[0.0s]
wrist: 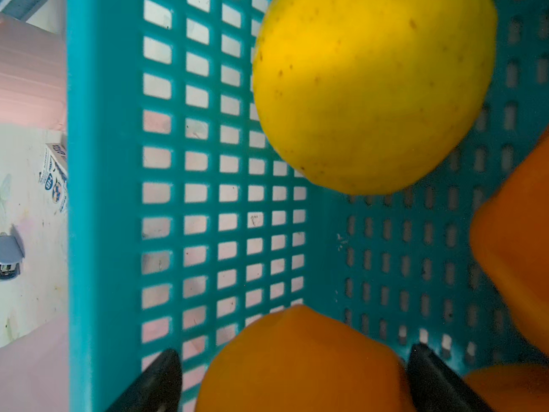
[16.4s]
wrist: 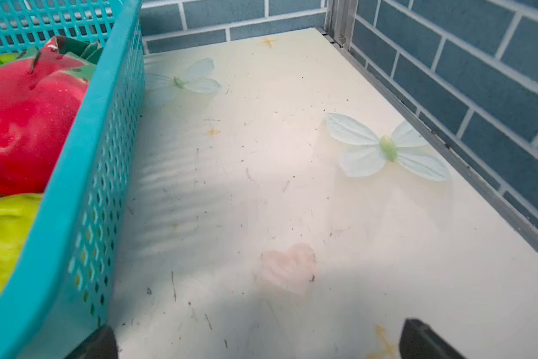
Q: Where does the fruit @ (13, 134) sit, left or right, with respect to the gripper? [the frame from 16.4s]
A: left
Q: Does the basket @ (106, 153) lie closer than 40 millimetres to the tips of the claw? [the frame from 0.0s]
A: no
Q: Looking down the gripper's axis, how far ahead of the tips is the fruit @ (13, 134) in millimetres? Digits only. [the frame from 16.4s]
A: 90
